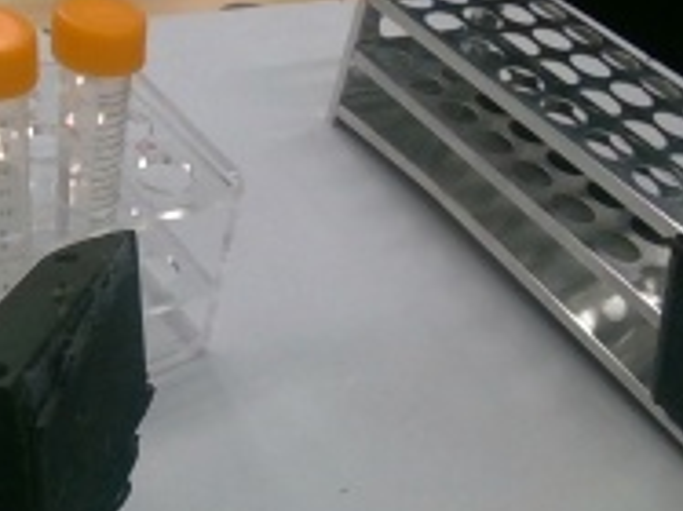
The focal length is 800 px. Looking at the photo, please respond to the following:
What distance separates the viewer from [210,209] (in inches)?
8.82

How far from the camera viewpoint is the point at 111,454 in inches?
3.22

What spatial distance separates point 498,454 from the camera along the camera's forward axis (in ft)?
0.890

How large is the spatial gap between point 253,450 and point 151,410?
35 mm

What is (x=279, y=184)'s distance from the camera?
0.354 m

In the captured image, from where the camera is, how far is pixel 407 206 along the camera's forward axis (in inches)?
14.37

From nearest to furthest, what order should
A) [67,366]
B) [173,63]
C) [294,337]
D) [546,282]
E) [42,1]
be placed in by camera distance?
[67,366], [294,337], [546,282], [173,63], [42,1]

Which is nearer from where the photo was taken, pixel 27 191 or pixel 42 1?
pixel 27 191

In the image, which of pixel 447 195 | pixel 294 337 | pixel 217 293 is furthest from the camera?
pixel 447 195

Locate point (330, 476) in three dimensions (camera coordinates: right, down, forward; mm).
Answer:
(-4, 69, 247)

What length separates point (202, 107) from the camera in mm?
385

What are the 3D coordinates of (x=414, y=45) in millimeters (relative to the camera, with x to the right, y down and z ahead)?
(34, -98, 373)

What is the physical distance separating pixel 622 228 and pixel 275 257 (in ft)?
0.439

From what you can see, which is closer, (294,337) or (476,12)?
(294,337)

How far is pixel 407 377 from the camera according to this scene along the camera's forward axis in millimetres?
287

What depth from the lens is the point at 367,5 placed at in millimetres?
362

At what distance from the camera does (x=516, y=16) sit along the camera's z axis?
372mm

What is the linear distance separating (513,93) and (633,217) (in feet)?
0.218

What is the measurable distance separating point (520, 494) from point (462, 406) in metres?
0.037

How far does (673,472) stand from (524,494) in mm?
64

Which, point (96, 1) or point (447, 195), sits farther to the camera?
point (447, 195)

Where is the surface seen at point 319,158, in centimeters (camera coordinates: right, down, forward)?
(-1.1, -4.5, 37.6)

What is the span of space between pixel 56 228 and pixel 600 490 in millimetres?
196
